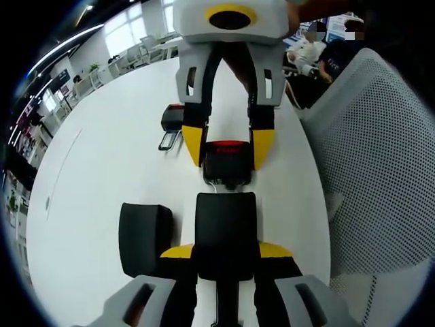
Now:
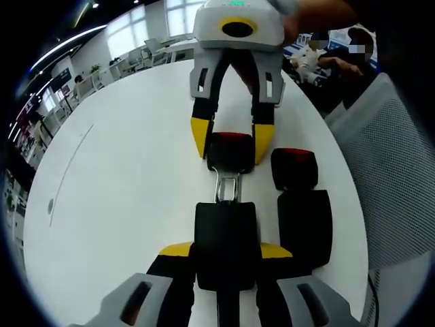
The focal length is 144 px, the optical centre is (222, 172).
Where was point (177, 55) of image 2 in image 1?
[173, 51]
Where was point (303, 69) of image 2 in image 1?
[300, 62]
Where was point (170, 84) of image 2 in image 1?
[147, 84]
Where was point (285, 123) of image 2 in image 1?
[241, 115]
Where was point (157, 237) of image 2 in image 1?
[109, 223]
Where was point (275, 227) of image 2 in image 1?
hidden
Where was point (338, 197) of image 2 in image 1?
[294, 200]
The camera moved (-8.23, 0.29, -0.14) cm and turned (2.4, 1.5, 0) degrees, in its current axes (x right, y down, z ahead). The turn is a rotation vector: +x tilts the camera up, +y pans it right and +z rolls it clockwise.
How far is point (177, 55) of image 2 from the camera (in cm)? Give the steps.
Same point in image 1: (173, 51)
Lens distortion: too large to triangulate
Depth ≈ 147.6 cm
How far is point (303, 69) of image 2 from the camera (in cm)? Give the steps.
Same point in image 1: (300, 62)
Lens distortion: too large to triangulate
Depth ≈ 103.6 cm
